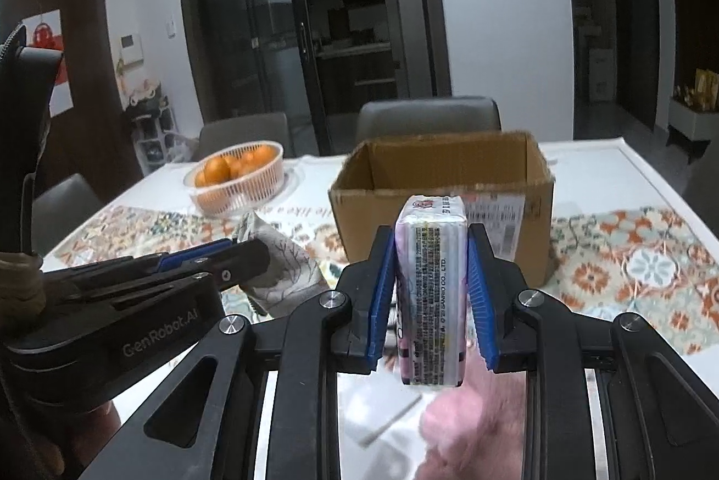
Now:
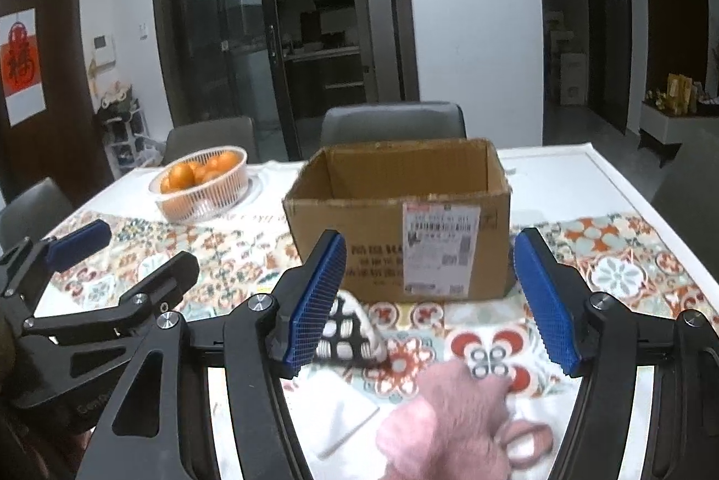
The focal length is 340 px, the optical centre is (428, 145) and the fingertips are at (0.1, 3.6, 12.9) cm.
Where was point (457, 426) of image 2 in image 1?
[503, 409]
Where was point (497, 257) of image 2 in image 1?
[539, 245]
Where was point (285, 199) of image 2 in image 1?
[332, 190]
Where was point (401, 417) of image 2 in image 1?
[447, 402]
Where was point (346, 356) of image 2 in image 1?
[390, 344]
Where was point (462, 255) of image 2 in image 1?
[506, 244]
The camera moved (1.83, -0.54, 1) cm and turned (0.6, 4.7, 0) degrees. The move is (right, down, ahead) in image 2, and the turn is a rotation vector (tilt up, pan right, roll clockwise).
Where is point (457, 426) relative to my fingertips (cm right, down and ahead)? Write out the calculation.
In image 1: (503, 409)
Lens distortion: too large to triangulate
Depth ≈ 17.4 cm
Right of the camera ≈ 2.0 cm
Down from the camera ≈ 19.4 cm
Offset = (right, down, depth) − fingertips = (2.0, 19.4, 17.4) − (0.1, 3.6, 12.9) = (1.9, 15.8, 4.5) cm
Between the fingers? no
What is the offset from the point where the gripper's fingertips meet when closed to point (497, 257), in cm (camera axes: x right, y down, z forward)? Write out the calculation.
In image 1: (539, 245)
Lens distortion: too large to triangulate
Depth ≈ 33.5 cm
Right of the camera ≈ 7.1 cm
Down from the camera ≈ 11.6 cm
Offset = (right, down, depth) − fingertips = (7.1, 11.6, 33.5) − (0.1, 3.6, 12.9) = (7.0, 8.0, 20.6) cm
Between the fingers? no
